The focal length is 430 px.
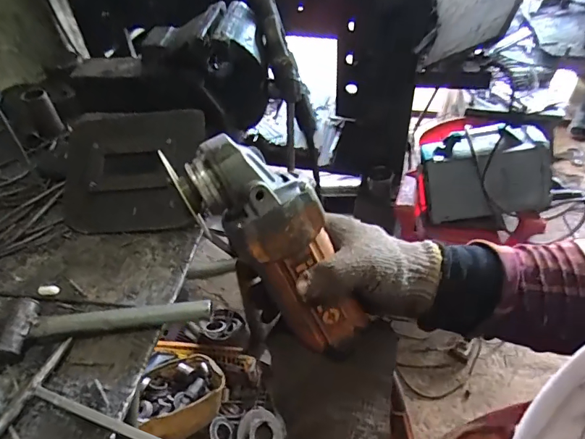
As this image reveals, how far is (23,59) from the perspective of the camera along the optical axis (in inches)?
53.77

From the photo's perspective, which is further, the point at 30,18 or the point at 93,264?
the point at 30,18

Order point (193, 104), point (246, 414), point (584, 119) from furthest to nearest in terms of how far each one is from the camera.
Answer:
point (584, 119) > point (246, 414) > point (193, 104)

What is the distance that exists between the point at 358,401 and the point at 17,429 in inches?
14.32

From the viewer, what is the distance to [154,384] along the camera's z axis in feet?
3.935

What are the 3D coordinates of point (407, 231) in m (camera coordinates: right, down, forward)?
(0.414, 0.043, 1.536)

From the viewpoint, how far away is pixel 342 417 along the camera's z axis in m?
0.300

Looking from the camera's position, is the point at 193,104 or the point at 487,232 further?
the point at 487,232

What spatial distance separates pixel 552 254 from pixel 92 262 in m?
0.551

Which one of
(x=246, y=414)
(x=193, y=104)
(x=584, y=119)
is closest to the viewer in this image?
(x=193, y=104)

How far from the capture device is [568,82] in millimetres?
2265

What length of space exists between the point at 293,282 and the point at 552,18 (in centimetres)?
127.3

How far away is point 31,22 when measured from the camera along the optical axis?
1.375 m

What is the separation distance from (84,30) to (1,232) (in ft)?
3.791

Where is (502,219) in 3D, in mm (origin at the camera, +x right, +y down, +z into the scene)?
(713, 1, 1457)

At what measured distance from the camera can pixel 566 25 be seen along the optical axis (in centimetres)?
115.1

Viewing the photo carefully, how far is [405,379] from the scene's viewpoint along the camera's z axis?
52.67 inches

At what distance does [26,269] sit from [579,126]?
2.348 meters

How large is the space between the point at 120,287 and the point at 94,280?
3.8 centimetres

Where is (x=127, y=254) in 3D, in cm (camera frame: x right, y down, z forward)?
(-23.1, 4.9, 60.2)

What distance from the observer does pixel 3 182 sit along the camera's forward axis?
2.376 ft

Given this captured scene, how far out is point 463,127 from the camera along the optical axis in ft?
4.599

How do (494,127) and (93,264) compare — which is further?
(494,127)
